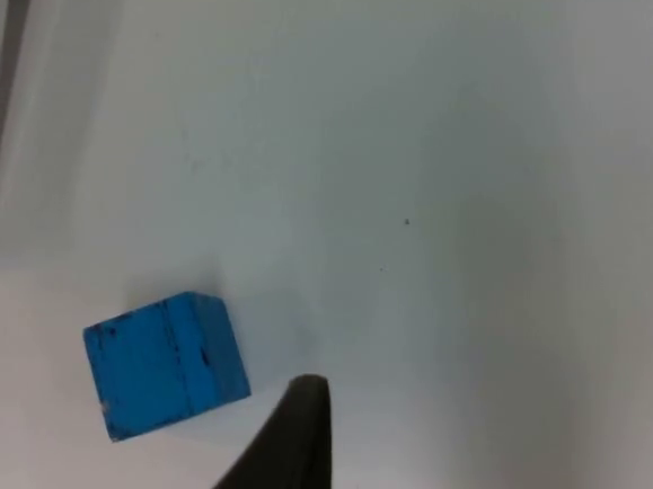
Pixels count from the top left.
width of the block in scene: 6.4 cm.
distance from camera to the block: 28.7 cm.
